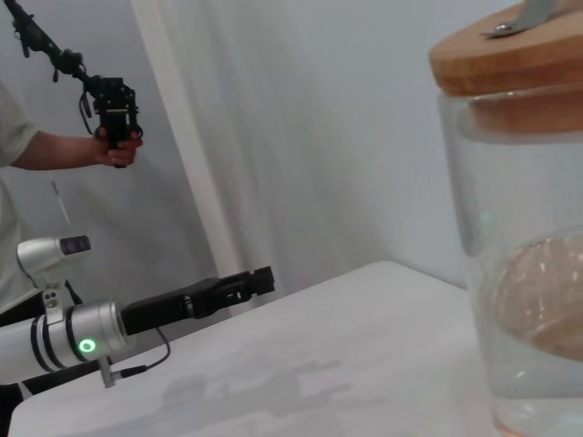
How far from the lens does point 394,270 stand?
81.4 centimetres

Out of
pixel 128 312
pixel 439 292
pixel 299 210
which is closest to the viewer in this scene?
pixel 128 312

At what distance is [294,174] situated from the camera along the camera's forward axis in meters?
1.01

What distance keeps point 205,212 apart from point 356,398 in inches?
33.75

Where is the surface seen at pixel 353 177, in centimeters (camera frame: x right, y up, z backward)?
(8.7, 6.5, -85.3)

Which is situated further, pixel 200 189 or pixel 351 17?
pixel 200 189

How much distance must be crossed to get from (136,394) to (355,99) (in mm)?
480

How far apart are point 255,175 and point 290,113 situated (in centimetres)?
23.7

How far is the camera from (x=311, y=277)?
109.7 cm

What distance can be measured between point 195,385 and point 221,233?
0.73m

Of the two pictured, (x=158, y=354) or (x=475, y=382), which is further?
(x=158, y=354)

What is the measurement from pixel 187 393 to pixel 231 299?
7.16 inches

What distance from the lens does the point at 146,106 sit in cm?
129.9

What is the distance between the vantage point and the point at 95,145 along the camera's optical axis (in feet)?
3.00

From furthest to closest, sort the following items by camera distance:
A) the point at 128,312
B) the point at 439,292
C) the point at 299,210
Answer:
the point at 299,210, the point at 439,292, the point at 128,312

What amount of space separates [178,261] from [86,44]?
1.808ft

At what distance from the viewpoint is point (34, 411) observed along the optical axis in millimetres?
680

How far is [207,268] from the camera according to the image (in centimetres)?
142.9

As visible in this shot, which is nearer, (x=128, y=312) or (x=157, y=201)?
(x=128, y=312)

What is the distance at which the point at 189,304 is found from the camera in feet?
1.65

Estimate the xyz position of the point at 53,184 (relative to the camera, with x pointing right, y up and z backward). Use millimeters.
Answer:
(-565, 82, -1288)

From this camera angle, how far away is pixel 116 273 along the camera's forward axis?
1374 millimetres

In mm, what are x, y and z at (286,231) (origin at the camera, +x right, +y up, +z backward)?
(-23, -25, -1123)
